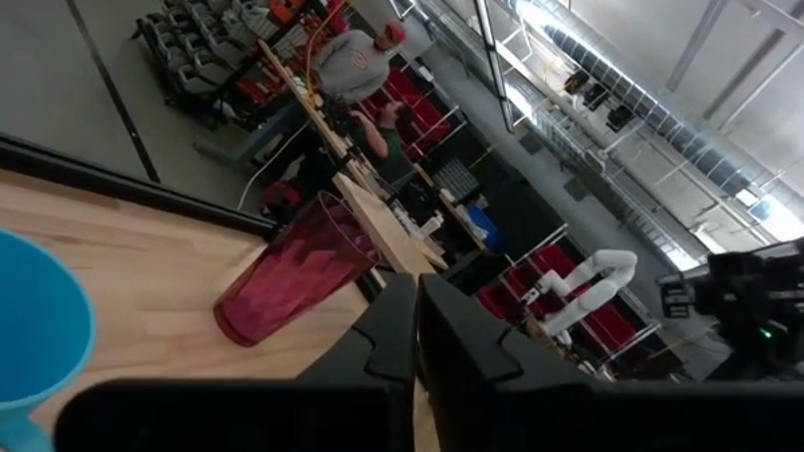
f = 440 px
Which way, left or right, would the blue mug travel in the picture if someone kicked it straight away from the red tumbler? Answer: left
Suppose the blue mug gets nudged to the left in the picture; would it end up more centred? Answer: no
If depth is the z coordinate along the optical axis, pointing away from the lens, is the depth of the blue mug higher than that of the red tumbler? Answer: no
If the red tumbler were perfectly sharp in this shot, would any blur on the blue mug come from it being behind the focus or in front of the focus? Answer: in front of the focus
